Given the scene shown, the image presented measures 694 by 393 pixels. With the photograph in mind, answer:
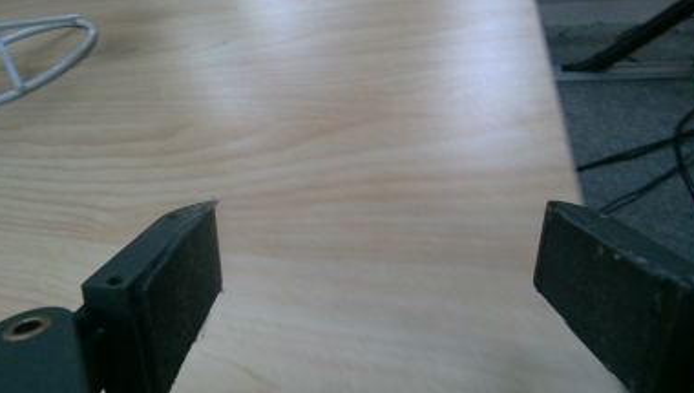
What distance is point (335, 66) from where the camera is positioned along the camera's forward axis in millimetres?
244

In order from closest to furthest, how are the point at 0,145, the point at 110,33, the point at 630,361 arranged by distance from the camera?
the point at 630,361, the point at 0,145, the point at 110,33

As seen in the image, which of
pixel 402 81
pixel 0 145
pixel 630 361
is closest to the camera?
pixel 630 361

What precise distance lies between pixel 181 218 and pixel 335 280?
0.075 m

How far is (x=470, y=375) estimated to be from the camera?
4.76 inches

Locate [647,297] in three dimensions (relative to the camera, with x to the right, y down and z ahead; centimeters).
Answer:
(5.0, 1.7, 6.5)

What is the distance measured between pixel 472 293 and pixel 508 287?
1.3 centimetres

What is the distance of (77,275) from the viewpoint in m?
0.172

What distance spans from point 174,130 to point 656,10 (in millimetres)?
1723

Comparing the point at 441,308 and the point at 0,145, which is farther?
the point at 0,145

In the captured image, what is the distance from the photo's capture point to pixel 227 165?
202 millimetres

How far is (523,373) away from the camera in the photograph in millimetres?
119

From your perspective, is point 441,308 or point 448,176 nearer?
point 441,308

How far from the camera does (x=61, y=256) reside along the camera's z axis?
0.594ft

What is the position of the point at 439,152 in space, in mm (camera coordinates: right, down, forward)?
(42, -20, 183)

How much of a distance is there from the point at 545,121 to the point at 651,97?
45.96 inches

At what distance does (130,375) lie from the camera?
0.214 ft

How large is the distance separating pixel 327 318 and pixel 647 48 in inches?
56.45

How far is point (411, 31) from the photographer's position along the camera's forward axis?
0.254 meters

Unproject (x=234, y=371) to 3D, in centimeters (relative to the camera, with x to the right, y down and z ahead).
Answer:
(-3.8, 6.0, 13.4)

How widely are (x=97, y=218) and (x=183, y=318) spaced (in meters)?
0.147

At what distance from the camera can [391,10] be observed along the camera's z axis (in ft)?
0.913
